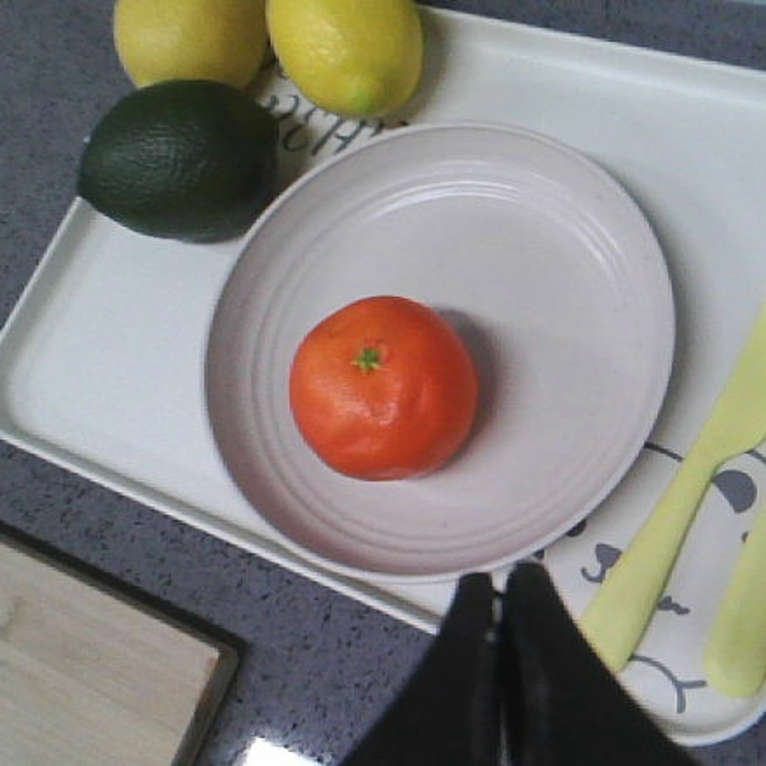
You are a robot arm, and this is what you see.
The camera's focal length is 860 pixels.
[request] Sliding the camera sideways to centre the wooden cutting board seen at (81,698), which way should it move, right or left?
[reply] left
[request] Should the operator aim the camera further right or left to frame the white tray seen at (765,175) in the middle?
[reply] right
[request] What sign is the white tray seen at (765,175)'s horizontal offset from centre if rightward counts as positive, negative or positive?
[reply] positive
